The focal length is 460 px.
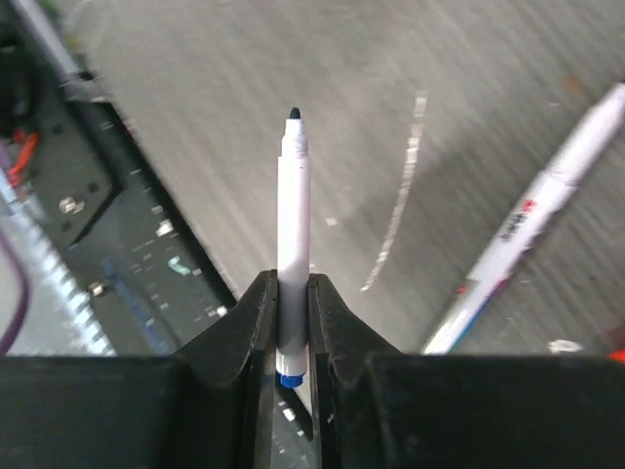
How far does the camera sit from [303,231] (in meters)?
0.129

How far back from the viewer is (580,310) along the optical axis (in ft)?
0.482

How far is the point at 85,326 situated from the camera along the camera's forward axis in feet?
0.969

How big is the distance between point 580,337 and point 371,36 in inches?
4.82

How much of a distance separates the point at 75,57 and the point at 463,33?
206 mm

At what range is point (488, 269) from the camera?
0.152 m

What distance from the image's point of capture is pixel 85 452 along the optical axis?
0.097ft

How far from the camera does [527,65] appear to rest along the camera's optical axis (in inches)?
5.43

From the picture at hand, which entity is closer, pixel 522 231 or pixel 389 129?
pixel 522 231

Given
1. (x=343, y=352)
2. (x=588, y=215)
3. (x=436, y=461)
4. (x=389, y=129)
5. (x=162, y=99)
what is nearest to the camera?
(x=436, y=461)

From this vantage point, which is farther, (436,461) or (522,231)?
(522,231)

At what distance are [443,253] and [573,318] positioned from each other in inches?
1.79

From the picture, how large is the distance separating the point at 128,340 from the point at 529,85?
24.9 cm

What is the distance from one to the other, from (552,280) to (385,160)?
2.70 inches

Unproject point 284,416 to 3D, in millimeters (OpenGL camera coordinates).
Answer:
(-14, -90, -226)

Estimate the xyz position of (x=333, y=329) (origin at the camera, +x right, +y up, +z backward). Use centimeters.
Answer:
(0.4, -2.0, -9.5)

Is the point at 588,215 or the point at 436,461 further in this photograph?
the point at 588,215

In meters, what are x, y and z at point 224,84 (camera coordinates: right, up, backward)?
(-0.038, 0.065, -0.196)

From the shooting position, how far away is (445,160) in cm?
15.7

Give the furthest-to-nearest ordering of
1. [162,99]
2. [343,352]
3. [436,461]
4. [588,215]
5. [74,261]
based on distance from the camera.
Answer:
[74,261] → [162,99] → [588,215] → [343,352] → [436,461]

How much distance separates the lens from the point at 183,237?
0.233m

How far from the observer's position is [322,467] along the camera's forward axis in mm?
68

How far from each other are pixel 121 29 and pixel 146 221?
0.097 m
